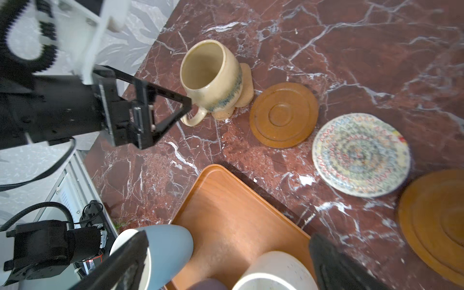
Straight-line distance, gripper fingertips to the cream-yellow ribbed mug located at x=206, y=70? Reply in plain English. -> The straight-line distance between the gripper tips and the cream-yellow ribbed mug located at x=206, y=70 is 28.6 centimeters.
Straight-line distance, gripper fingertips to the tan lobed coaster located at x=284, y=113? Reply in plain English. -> The straight-line distance between the gripper tips and the tan lobed coaster located at x=284, y=113 is 23.0 centimeters.
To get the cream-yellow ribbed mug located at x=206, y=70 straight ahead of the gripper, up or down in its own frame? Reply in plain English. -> For pointing at the cream-yellow ribbed mug located at x=206, y=70, the required vertical shift in the gripper frame is up.
